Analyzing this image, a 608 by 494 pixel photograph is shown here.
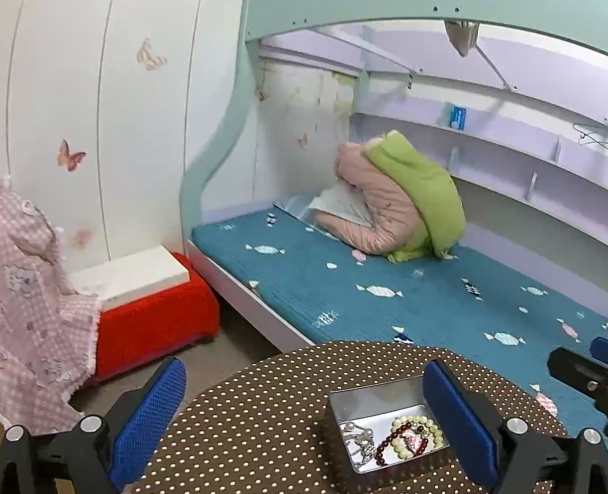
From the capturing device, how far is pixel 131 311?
0.985m

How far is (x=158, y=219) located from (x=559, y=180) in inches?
76.53

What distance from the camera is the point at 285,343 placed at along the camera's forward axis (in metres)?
0.977

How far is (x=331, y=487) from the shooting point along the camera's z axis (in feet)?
0.776

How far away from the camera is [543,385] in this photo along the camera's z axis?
669mm

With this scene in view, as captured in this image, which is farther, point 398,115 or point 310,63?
point 398,115

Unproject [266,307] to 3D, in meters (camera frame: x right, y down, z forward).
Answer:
(-0.126, 0.202, 1.018)

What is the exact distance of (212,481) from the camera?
0.228 meters

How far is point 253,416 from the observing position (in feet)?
1.023

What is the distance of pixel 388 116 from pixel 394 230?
840 mm

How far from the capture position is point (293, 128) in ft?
5.390

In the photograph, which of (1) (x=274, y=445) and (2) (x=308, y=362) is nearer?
(1) (x=274, y=445)

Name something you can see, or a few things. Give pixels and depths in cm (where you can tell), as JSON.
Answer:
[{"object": "blue candy-print cover", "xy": [404, 293], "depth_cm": 110.7}, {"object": "dark red bead bracelet", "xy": [392, 444]}, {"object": "red stool", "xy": [154, 318], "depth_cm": 106.8}, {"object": "round brown polka-dot table", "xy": [254, 454], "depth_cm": 26.7}, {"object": "silver chain", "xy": [357, 444]}, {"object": "metal tin", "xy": [357, 399], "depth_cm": 29.3}]

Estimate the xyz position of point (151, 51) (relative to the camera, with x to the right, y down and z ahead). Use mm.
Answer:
(-625, -829, 973)

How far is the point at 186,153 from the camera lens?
1286mm

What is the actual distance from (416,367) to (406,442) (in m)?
0.137

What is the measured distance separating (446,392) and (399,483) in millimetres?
257

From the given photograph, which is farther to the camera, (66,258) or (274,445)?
(66,258)
